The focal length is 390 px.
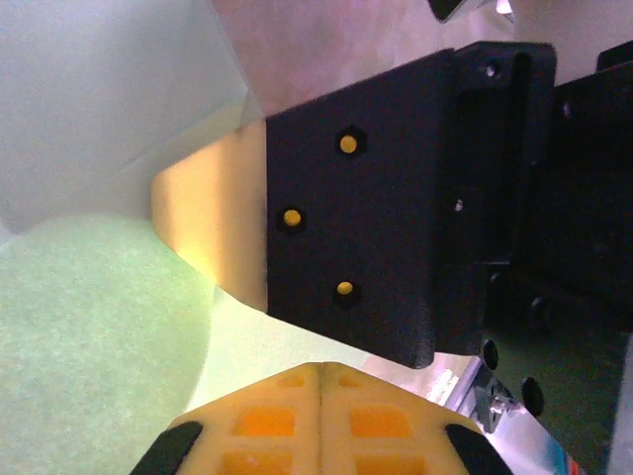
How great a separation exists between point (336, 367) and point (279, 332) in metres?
0.05

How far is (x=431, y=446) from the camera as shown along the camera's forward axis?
58mm

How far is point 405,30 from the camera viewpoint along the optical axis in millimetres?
162

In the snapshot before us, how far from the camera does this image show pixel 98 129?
3.31 inches

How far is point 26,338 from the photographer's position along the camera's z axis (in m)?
0.08

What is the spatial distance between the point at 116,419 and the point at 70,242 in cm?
4.7

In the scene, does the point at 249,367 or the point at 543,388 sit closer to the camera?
the point at 543,388

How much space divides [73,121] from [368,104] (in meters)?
0.06

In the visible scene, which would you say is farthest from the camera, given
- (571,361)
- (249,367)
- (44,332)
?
(249,367)

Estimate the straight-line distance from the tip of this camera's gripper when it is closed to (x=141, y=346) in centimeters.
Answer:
4.6

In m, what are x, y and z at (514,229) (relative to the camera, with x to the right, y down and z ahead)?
(0.039, -0.002, 0.075)

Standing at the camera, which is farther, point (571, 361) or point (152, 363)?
point (152, 363)

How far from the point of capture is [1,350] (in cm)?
7.7

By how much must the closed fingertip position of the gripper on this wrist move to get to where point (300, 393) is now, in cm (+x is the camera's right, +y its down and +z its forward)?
(-0.4, 0.0, -2.1)

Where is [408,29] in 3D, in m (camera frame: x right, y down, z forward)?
(0.039, -0.088, 0.163)

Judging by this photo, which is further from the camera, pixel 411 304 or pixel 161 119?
pixel 161 119

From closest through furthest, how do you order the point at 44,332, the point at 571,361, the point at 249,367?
the point at 571,361 < the point at 44,332 < the point at 249,367

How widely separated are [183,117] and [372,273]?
63 millimetres

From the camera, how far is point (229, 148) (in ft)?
0.23

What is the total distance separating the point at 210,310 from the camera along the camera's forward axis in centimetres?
11.3

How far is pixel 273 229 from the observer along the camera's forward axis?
2.79 inches

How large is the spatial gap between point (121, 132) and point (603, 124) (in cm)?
9.5

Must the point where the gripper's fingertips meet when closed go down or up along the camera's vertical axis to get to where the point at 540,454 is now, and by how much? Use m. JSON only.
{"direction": "down", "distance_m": 0.303}

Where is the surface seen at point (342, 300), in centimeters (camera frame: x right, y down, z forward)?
(0.5, 1.2, 7.3)

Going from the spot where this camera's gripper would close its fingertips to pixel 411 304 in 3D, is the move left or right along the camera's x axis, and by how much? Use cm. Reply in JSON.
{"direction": "right", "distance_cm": 1.7}

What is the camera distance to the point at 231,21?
4.06 inches
